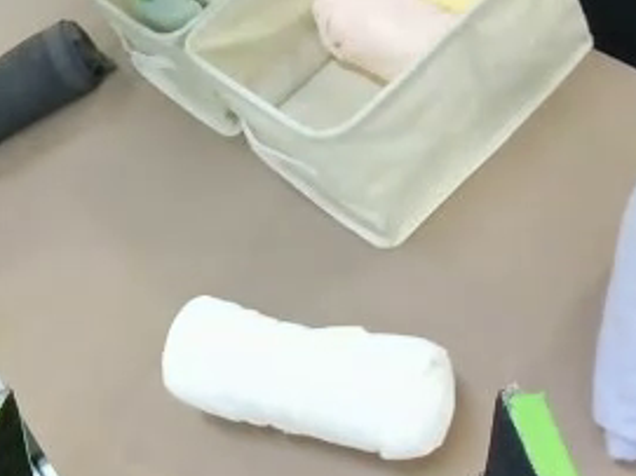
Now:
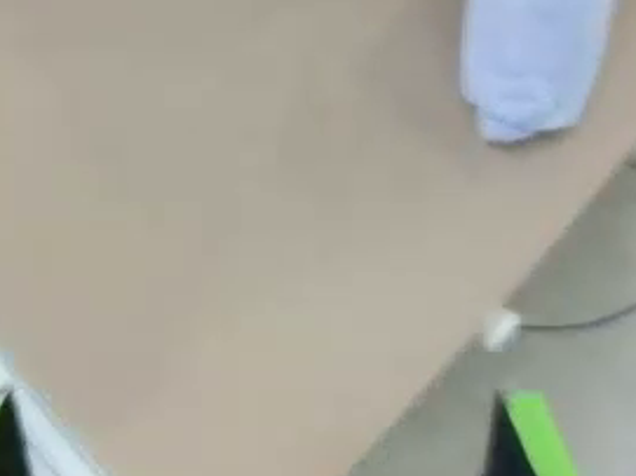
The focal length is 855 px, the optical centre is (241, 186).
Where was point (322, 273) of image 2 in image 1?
out of view
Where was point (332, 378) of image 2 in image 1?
out of view
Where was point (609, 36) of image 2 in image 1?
out of view
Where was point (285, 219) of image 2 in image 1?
out of view
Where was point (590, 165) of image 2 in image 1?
out of view
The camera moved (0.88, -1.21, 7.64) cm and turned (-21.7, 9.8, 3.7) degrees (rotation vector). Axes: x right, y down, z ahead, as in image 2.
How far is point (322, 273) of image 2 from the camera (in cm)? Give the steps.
In image 1: out of view, so can't triangulate
Depth ≈ 51.8 cm
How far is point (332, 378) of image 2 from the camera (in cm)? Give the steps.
In image 1: out of view, so can't triangulate
Depth ≈ 50.2 cm
